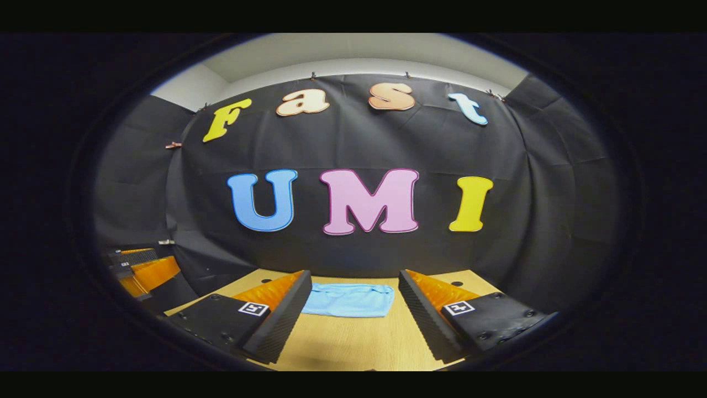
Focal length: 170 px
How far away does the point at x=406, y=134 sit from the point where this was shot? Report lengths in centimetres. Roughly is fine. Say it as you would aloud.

Fifty-three centimetres.

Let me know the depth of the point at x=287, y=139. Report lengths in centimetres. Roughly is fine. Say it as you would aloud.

Fifty-five centimetres.

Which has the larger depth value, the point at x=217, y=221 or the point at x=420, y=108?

The point at x=217, y=221.

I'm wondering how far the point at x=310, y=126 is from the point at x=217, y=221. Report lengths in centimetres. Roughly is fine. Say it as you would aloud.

Sixty-six centimetres.

